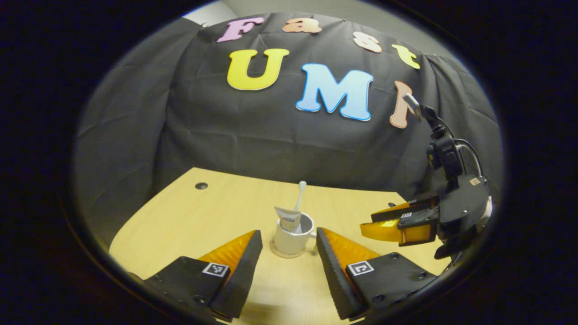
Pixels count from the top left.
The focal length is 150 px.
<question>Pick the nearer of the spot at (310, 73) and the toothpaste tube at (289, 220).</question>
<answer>the toothpaste tube at (289, 220)</answer>
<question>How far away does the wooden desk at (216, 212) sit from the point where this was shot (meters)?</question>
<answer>0.425m</answer>
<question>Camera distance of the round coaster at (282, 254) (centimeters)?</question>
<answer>30.8cm</answer>
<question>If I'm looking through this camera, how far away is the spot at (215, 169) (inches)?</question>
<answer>33.6in</answer>
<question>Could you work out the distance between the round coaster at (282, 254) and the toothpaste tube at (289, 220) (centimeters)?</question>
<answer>15.9cm</answer>
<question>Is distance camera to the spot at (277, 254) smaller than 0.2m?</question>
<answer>nope</answer>
